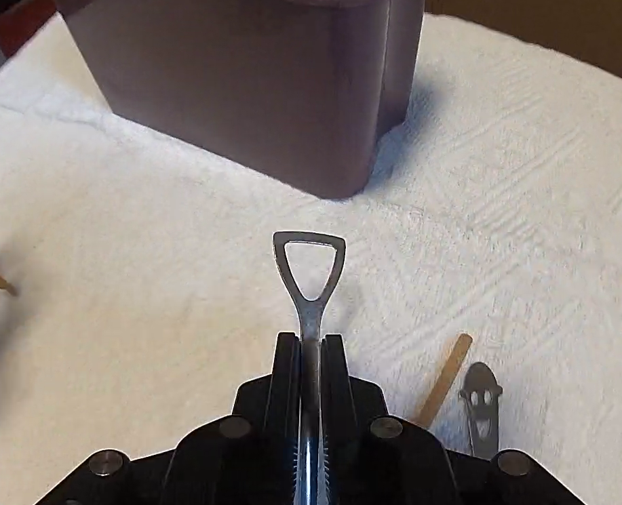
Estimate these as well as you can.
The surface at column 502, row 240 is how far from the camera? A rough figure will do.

Roughly 0.18 m.

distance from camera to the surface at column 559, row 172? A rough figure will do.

Roughly 0.20 m.

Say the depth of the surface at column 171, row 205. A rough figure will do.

Roughly 0.20 m.

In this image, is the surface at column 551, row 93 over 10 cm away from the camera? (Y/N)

Y.

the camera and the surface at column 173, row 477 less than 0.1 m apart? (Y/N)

Y.

